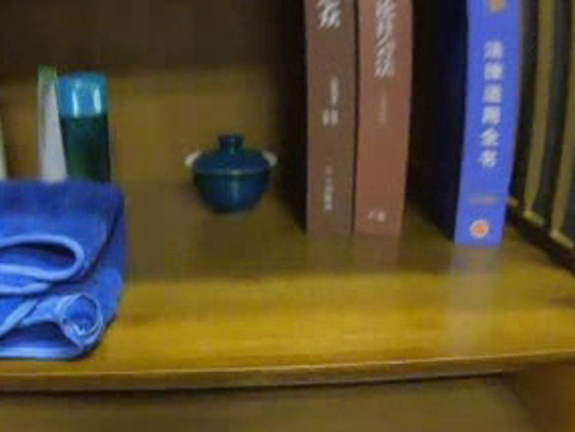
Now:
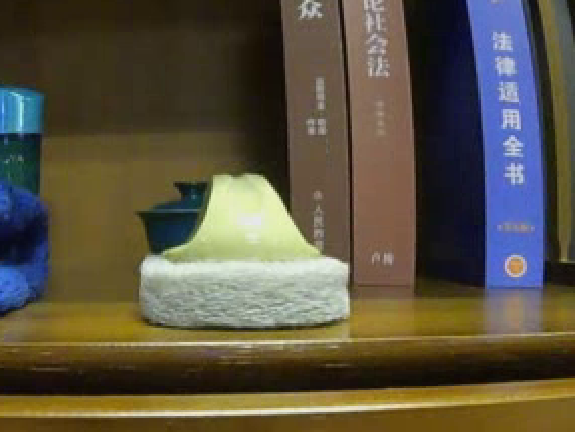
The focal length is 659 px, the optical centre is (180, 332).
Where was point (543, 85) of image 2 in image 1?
[529, 74]
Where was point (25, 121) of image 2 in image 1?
[93, 105]
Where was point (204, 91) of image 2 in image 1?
[235, 36]
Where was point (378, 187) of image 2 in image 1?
[377, 166]
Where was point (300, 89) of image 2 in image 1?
[318, 84]
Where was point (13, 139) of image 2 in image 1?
[84, 121]
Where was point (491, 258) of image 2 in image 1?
[460, 225]
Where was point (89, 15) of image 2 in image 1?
out of view
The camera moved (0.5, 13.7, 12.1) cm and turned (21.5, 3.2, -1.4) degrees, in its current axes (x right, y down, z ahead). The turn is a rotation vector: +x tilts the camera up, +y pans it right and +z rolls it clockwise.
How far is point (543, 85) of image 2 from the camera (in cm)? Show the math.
Same point in image 1: (529, 74)
Lens distortion: too large to triangulate
Depth by eye ≈ 35.7 cm
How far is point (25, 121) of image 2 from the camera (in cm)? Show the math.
Same point in image 1: (93, 105)
Lens distortion: too large to triangulate
Depth by eye ≈ 37.5 cm
